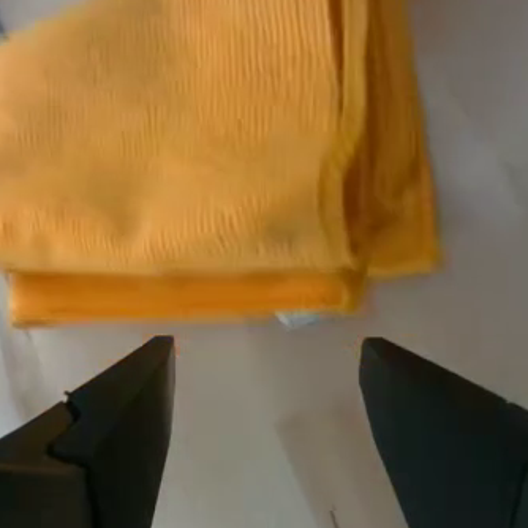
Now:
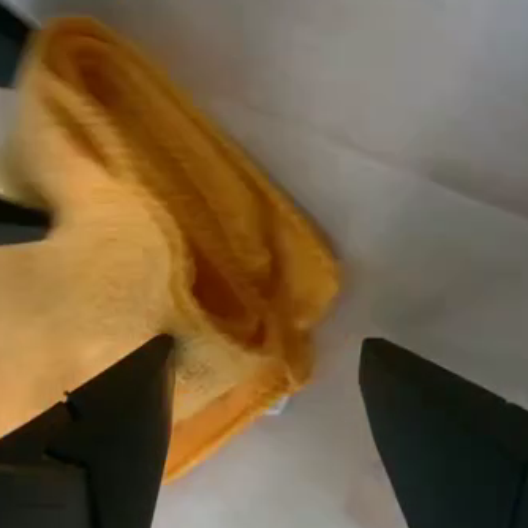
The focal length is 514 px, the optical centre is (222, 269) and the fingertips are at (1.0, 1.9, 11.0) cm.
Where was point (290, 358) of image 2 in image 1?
[351, 287]
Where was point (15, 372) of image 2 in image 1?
[76, 140]
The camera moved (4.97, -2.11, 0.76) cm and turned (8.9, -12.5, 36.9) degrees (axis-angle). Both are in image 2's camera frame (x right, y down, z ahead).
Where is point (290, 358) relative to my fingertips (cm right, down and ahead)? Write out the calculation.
Match in image 1: (351, 287)
Lens distortion: small
Corrected for the turn = (351, 287) rotated by (-8.9, 12.5, -36.9) degrees = (482, 241)
Shift in x = 482 − 290 = 192 px
Pixels from centre = 482 − 222 = 260 px
Depth = (focal length × move right − pixels from centre × move ahead) / shift = (514 × 4.97 − 260 × 0.76) / 192 = (2554.58 − 197.6) / 192 = 2356.98 / 192 = 12.3 cm
Right of the camera = (x − centre x) × depth / focal length = (290 − 222) × 12.3 / 514 = 1.6 cm
Down from the camera = (y − centre y) × depth / focal length = (358 − 269) × 12.3 / 514 = 2.1 cm
From the fingertips = (right, down, depth) − fingertips = (1.6, 2.1, 12.3) − (1.0, 1.9, 11.0) = (0.6, 0.2, 1.3) cm
Between the fingers? maybe
